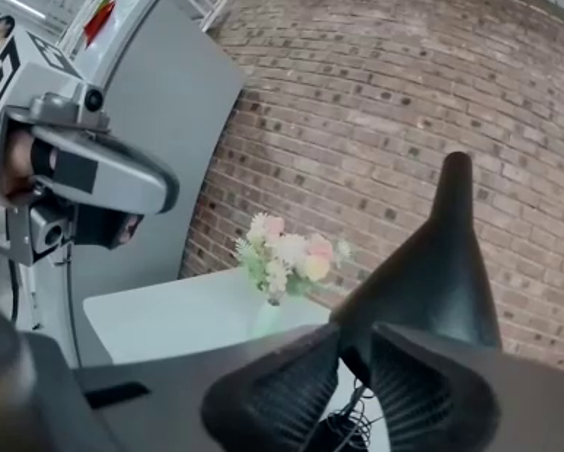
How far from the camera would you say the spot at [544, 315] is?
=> About 39.4 cm.
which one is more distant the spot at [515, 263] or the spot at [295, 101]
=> The spot at [295, 101].
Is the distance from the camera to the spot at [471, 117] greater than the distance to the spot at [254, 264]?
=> Yep.
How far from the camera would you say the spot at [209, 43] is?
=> About 67.2 cm.
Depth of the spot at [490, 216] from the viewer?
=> About 50.9 cm.
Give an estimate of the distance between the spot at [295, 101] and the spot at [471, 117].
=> About 70.2 cm.
